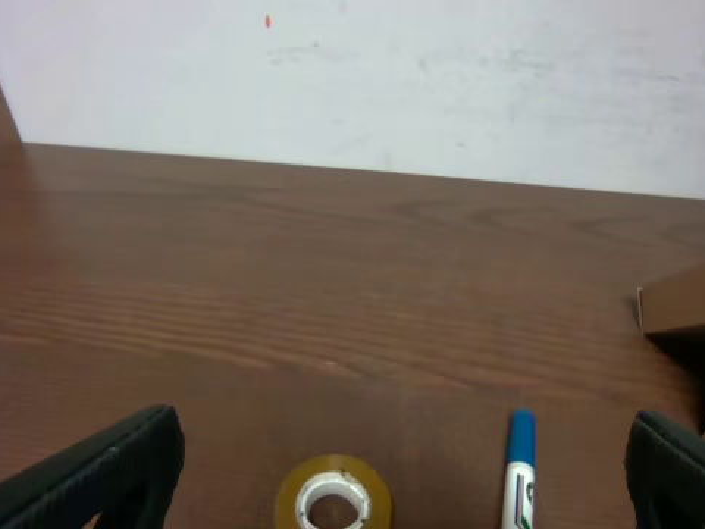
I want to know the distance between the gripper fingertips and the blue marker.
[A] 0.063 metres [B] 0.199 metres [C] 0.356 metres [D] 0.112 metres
B
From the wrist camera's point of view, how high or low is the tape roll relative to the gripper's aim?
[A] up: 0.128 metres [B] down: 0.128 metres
B
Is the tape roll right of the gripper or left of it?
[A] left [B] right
A
